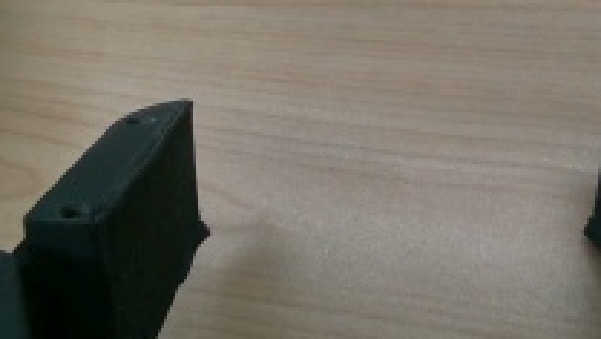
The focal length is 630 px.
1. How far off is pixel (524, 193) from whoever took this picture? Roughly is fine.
roughly 11 centimeters
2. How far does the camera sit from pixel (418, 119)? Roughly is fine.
roughly 12 centimeters
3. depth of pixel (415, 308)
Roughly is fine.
roughly 11 centimeters
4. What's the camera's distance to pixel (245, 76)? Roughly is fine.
roughly 14 centimeters
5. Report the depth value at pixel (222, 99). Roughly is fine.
roughly 13 centimeters
